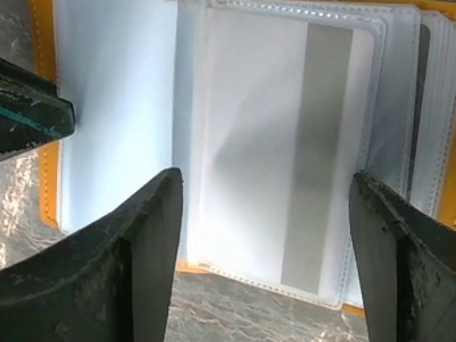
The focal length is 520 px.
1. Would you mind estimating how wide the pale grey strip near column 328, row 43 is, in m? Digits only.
0.011
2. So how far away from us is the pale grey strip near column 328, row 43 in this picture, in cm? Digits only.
14.4
